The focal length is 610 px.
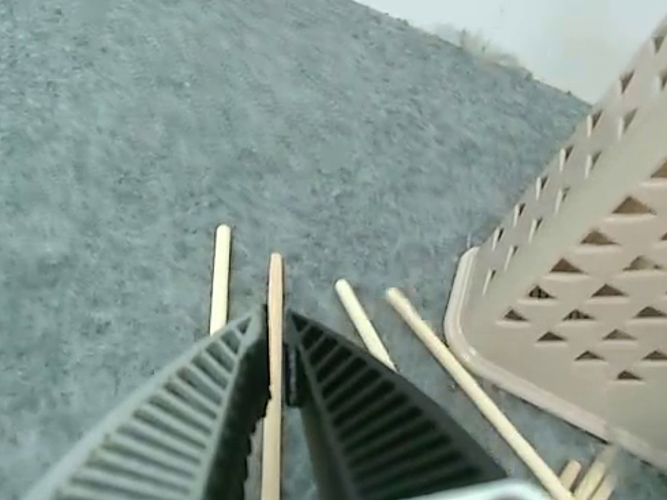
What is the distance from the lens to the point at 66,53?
0.917 feet

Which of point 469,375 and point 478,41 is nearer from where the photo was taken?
point 469,375

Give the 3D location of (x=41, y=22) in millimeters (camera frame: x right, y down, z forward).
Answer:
(-135, -105, 286)

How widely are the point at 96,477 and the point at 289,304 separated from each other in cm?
16.0

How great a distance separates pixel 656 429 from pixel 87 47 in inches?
11.47

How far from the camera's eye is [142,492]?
0.08 m

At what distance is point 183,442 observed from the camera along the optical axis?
9.1 cm

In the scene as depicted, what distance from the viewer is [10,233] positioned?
220mm

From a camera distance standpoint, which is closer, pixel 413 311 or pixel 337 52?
pixel 413 311

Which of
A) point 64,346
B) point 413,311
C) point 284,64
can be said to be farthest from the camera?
point 284,64

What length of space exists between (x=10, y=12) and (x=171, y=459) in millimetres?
270

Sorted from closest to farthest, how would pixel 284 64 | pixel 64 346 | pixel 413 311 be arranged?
pixel 64 346, pixel 413 311, pixel 284 64

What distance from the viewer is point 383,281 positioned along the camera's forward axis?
10.42 inches

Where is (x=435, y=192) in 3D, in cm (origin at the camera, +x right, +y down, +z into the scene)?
(5.1, -2.9, 30.7)

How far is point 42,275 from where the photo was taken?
0.706 ft

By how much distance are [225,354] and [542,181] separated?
170 mm

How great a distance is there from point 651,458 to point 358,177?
0.17 metres

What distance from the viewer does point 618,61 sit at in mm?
388

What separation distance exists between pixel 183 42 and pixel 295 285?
0.15 meters

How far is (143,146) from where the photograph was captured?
263 millimetres

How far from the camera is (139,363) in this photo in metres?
0.21

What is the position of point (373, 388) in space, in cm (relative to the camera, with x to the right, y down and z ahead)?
(0.7, 2.3, 10.3)

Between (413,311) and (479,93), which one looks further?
(479,93)
